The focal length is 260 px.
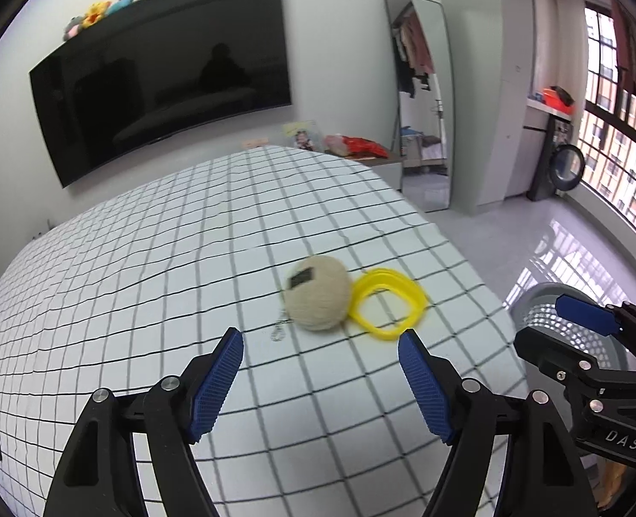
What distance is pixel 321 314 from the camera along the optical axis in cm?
20.8

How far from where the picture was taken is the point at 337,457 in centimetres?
15.1

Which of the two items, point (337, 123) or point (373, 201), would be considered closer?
point (373, 201)

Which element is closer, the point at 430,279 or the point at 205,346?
the point at 205,346

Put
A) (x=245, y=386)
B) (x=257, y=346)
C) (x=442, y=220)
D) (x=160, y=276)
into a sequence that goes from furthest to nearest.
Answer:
(x=442, y=220) → (x=160, y=276) → (x=257, y=346) → (x=245, y=386)

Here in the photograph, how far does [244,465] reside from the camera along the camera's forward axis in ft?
0.484

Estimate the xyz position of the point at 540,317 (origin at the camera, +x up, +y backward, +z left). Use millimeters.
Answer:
(-93, -302, -360)

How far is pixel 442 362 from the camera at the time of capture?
0.085 metres

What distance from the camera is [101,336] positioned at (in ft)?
0.770

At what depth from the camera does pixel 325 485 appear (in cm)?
13.5

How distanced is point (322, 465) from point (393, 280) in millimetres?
188

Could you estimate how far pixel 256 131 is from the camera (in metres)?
1.264

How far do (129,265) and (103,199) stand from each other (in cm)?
131.9

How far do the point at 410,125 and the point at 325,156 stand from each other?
1.076 m

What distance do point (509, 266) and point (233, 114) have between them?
171.2 centimetres

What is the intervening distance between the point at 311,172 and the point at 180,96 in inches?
39.99

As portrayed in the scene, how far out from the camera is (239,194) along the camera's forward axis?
0.444 m

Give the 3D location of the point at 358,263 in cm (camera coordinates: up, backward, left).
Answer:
(-0.6, -29.7, -4.6)

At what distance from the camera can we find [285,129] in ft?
4.200

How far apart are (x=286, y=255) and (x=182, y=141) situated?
1236 mm

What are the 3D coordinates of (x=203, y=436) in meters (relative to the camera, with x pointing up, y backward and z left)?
(-0.146, -0.163, 0.095)

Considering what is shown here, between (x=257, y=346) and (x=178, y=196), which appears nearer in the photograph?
(x=257, y=346)

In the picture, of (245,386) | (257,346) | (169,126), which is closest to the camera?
(245,386)
